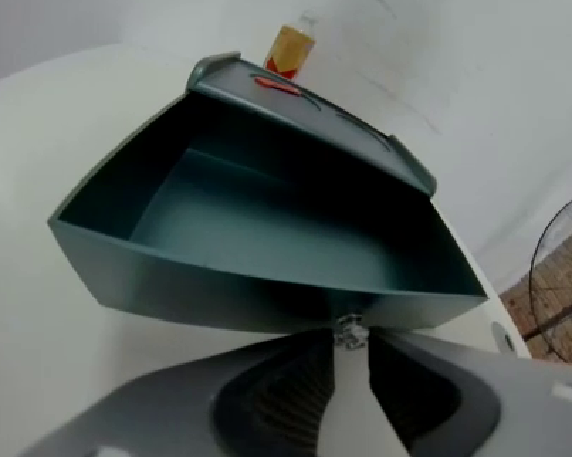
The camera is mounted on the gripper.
From the lens, pixel (364, 134) is about 235 mm away.
From the look of it, pixel (506, 101) is 354 mm from the camera.
The camera is separated from pixel (494, 92) by 348 mm.
From the lens, pixel (415, 185) is about 189 mm away.
The straight-line distance between pixel (364, 134) and pixel (419, 83) is 339 mm.
The depth of pixel (500, 122) is 402 mm.
From where the picture was taken, pixel (523, 117) is about 369 mm away.
